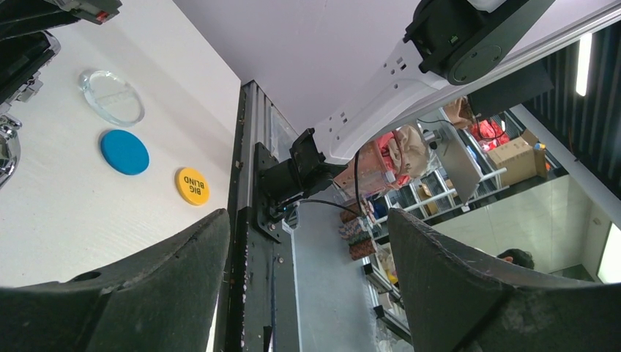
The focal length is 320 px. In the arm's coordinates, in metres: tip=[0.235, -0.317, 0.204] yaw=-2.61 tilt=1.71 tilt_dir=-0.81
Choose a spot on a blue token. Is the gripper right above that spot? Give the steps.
Blue token: pixel (124, 149)
Where the gripper would land: (57, 333)
Offset right in the image ≈ -0.050 m (measured parallel to the ground, though from here the point appears right of the landing spot)
Offset up in the image ≈ 0.167 m
Image right, in the arm's axes = (cos(yaw), sin(yaw)) = (cos(-2.61), sin(-2.61)) = (-0.862, -0.507)
Image up, in the arm's axes = (-sin(yaw), cos(yaw)) = (0.507, -0.862)
Move = offset right * image right + offset up * image up = -0.050 * (-0.862, -0.507) + 0.167 * (0.507, -0.862) = (0.128, -0.119) m
Goal = tip + move = (0.235, -0.317) + (0.128, -0.119) = (0.363, -0.436) m
Distance to move = sqrt(0.128^2 + (-0.119)^2) = 0.175 m
Lined up (within 0.02 m)? 0.175 >= 0.02, so no
